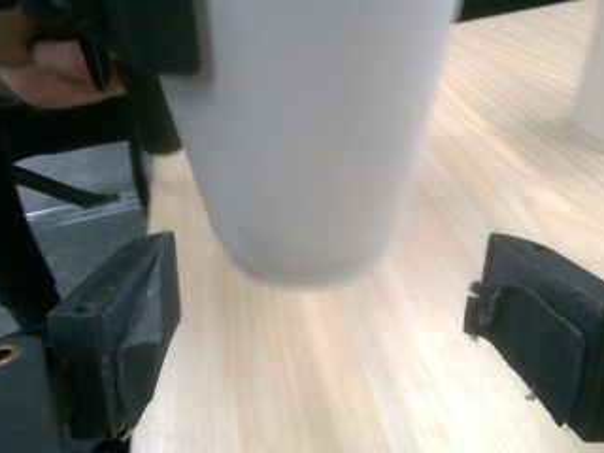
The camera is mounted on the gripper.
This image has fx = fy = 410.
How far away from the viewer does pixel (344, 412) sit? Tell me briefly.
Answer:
The camera is 0.181 m from pixel (344, 412).
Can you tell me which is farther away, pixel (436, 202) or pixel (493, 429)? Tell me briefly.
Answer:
pixel (436, 202)
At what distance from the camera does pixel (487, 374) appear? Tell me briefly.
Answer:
Somewhere near 0.187 m.
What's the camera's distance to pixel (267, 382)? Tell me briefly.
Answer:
0.194 m.
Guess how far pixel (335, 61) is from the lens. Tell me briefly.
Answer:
It's about 0.076 m away.
